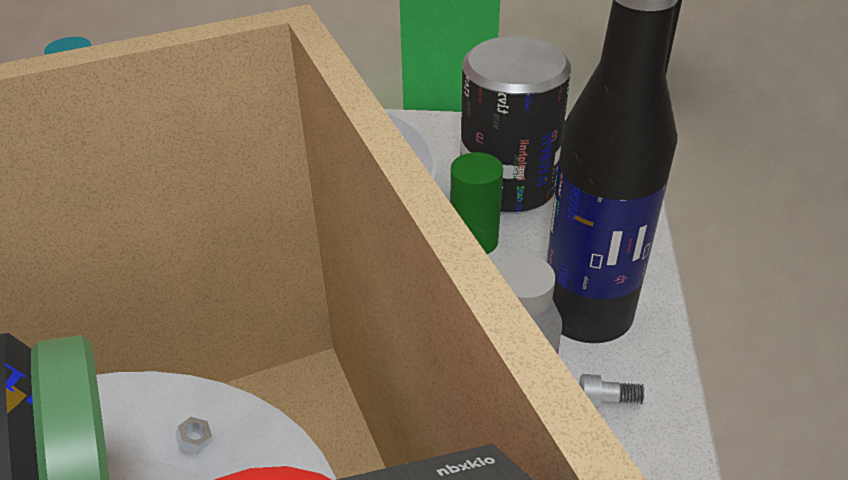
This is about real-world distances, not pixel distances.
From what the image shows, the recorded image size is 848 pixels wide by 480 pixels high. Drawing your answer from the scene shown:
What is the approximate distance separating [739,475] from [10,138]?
120.2 cm

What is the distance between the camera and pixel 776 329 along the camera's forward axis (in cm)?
146.2

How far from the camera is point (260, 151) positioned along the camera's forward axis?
1.243ft

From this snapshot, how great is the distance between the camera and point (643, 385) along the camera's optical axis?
0.450m

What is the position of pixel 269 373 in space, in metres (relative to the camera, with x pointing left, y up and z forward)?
(0.093, -0.080, 0.474)

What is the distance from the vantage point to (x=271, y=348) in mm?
467

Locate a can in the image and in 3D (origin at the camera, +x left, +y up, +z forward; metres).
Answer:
(516, 114), at (-0.061, 0.083, 0.523)

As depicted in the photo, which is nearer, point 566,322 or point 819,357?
point 566,322

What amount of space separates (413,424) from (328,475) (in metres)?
0.040

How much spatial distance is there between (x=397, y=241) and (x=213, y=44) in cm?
13.4

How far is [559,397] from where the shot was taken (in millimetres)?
194

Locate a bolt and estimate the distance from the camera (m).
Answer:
[610, 390], 0.448 m

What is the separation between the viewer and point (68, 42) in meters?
0.537

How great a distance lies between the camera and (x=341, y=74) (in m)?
0.310

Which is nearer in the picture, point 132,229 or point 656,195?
point 132,229

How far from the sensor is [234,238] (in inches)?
15.96

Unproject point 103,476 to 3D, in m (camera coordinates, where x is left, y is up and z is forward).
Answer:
(0.076, -0.056, 0.187)

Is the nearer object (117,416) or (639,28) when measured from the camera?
(117,416)

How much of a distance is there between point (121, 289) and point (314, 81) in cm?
15.7
